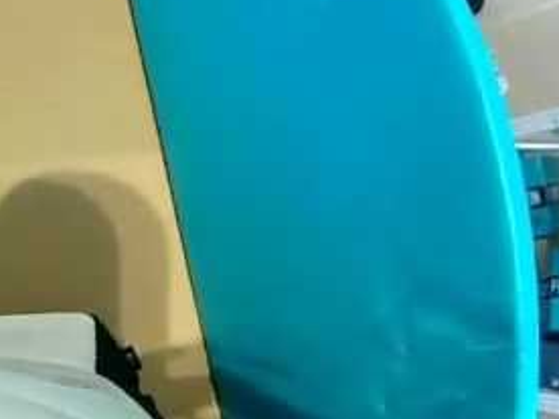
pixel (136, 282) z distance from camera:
6.3 in
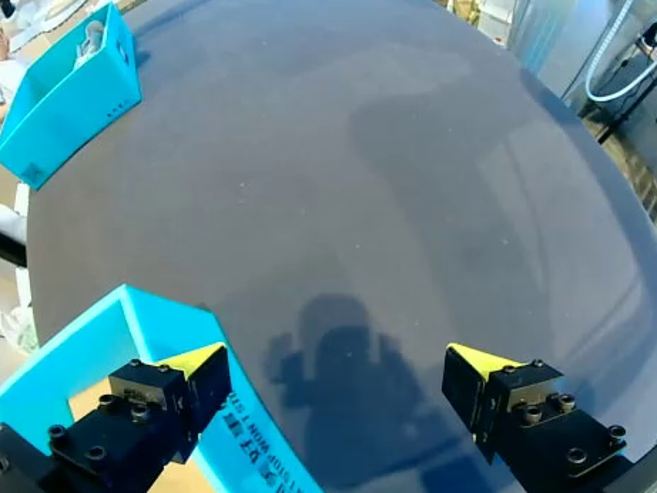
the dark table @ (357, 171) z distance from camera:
13.5 in
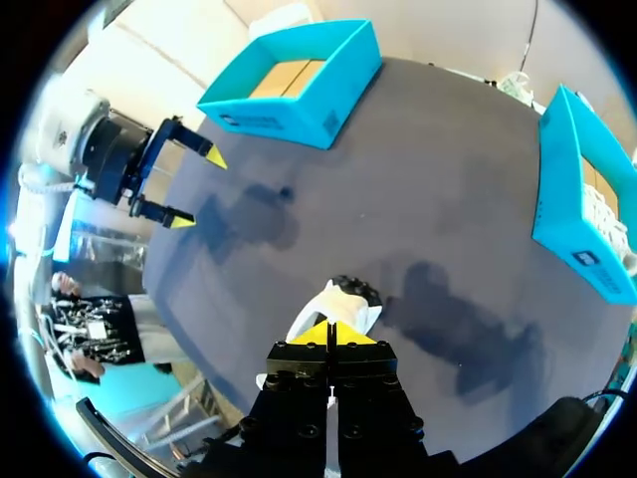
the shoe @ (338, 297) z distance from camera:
9.1 in
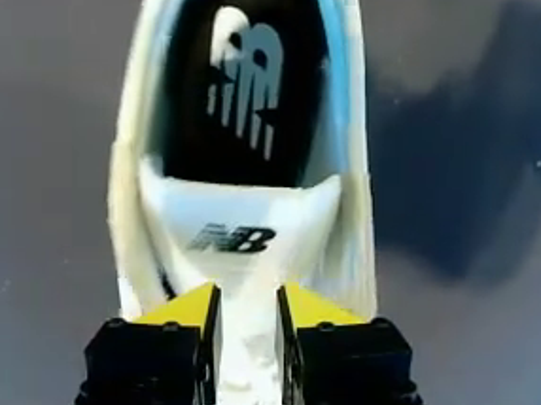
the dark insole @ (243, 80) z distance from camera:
6.0 in
